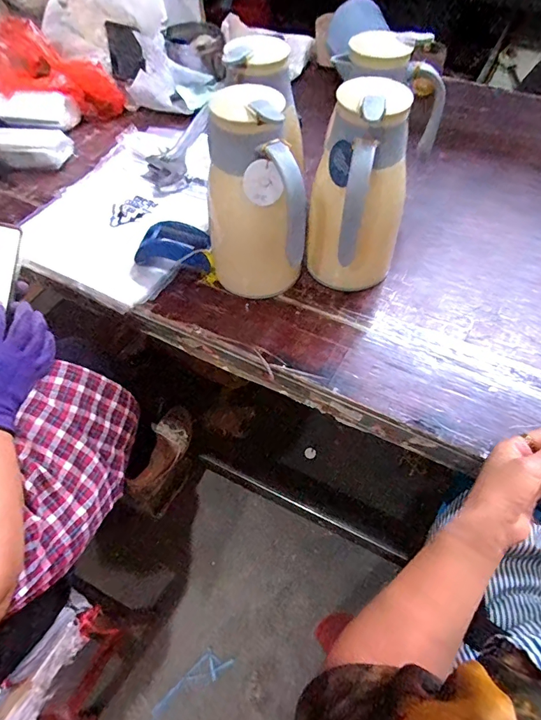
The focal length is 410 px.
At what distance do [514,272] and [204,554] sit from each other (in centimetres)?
97.0

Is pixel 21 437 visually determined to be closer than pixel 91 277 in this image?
Yes

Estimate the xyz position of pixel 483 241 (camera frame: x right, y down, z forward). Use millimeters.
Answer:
(376, -205, 729)

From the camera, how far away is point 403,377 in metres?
0.562

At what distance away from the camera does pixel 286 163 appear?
490mm

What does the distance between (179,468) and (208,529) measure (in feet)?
0.630

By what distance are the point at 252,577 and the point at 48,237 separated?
2.989 ft

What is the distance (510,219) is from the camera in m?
0.759

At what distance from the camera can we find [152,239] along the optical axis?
2.292 ft

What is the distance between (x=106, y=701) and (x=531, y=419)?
1089mm

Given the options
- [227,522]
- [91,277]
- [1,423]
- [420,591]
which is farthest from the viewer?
[227,522]

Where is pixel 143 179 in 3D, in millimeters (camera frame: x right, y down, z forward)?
(-251, -353, 859)

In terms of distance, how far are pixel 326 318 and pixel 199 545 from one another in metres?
0.782

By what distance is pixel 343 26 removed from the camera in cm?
99.3

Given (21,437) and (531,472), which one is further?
(21,437)

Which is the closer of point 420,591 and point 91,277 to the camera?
point 420,591

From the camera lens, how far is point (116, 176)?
2.886 ft

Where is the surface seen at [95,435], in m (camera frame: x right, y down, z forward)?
(-0.266, 0.119, 0.631)

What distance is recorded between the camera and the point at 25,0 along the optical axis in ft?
5.462

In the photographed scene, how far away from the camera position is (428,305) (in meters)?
0.642

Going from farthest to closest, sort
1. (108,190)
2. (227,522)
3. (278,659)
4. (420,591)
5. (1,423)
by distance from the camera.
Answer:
(227,522) > (278,659) > (108,190) > (1,423) > (420,591)

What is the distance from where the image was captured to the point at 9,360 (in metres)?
0.557

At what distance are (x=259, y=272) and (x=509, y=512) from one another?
449 millimetres
